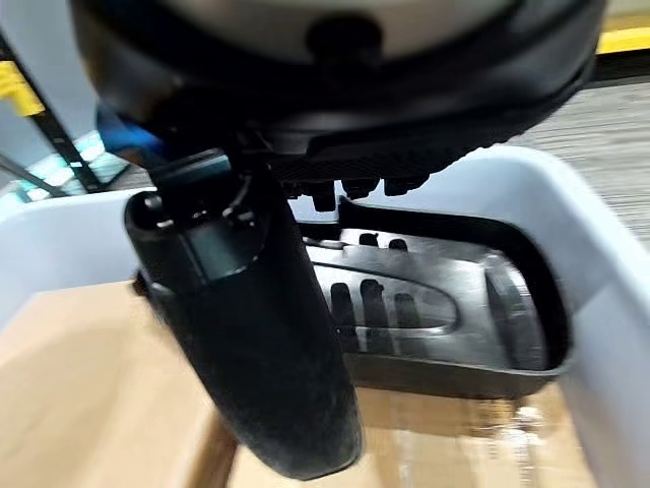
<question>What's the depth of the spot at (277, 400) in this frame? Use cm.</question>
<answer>6.9cm</answer>
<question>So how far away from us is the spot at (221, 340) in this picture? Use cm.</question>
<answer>6.1cm</answer>
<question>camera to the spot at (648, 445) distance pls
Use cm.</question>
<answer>10.8cm</answer>
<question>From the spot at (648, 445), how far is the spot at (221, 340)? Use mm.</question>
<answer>154mm</answer>
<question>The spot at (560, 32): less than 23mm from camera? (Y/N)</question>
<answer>N</answer>
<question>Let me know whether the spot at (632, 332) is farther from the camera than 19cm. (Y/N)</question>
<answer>N</answer>
